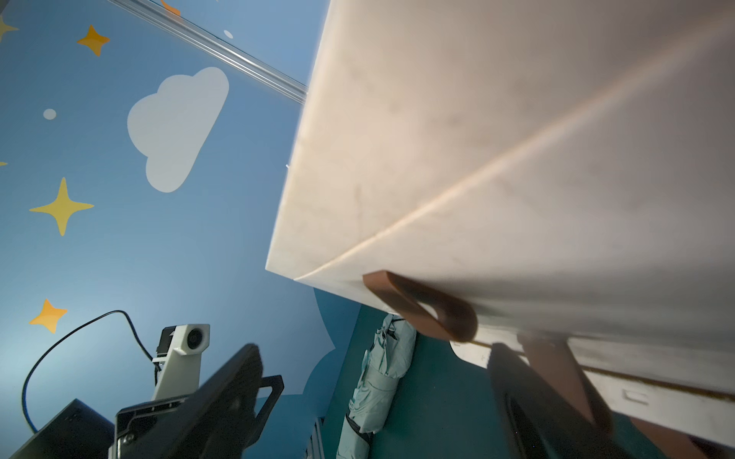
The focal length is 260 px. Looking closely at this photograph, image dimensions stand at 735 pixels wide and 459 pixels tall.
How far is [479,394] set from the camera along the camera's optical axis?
0.276m

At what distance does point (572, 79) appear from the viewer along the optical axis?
3.2 centimetres

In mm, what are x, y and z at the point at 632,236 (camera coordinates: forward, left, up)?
(45, -46, -3)

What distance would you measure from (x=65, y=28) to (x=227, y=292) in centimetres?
62.6

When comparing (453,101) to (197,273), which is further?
(197,273)

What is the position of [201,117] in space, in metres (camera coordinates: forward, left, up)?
(0.623, 0.402, 0.230)

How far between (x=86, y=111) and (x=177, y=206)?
251 mm

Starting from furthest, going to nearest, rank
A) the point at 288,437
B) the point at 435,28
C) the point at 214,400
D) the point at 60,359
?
the point at 288,437, the point at 60,359, the point at 214,400, the point at 435,28

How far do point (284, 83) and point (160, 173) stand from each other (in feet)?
1.173

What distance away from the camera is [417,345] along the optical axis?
40.4 cm

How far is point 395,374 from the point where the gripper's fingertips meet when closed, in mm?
339

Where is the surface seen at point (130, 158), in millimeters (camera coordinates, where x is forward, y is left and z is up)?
(574, 528, 126)

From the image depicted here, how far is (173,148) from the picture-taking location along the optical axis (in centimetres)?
60.3

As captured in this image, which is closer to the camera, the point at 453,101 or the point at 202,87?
the point at 453,101

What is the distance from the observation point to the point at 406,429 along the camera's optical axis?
0.361 meters

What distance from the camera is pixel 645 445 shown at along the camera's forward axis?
162 millimetres

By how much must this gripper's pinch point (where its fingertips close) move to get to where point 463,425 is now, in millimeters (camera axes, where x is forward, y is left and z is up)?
(186, -100, -159)

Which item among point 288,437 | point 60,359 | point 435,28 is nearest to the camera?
point 435,28

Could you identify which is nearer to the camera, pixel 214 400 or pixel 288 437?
pixel 214 400

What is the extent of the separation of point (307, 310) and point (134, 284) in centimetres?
38.7

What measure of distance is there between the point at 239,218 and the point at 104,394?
0.442 metres

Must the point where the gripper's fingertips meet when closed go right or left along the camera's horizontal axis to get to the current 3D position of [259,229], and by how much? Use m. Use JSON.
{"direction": "left", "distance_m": 0.281}

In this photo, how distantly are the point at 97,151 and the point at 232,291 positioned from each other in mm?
401

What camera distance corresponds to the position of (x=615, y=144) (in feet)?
0.113

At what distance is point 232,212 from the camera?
64.0 cm

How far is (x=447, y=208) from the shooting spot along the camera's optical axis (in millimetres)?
52

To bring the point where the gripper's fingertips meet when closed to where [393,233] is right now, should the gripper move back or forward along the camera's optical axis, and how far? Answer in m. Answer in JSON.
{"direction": "back", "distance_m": 0.025}
